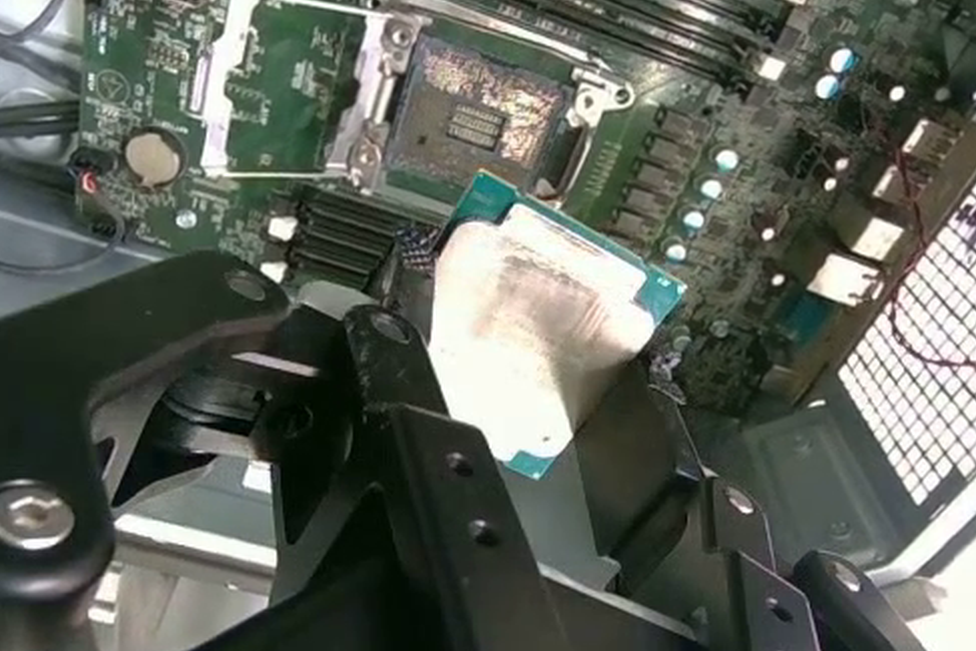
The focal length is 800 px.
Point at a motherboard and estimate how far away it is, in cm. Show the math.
Pixel: (694, 75)
Edges: (83, 159), (938, 159)
Size in pixels = 938 - 83 = 855 px
Real size ≈ 31.4 cm
Distance from the camera = focal length * real size / size in pixels = 800 * 31.4 / 855 = 29.4 cm
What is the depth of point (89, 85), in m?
0.29
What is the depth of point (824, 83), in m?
0.28
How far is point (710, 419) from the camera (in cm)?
36.5
